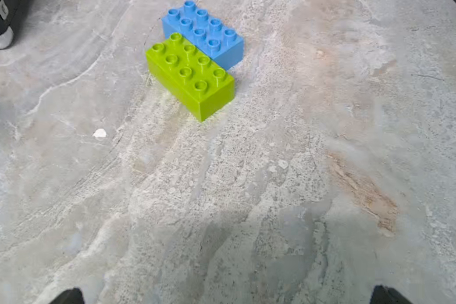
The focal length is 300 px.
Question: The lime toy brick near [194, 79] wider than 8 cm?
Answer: No

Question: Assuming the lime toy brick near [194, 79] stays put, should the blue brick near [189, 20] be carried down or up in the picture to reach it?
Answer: down

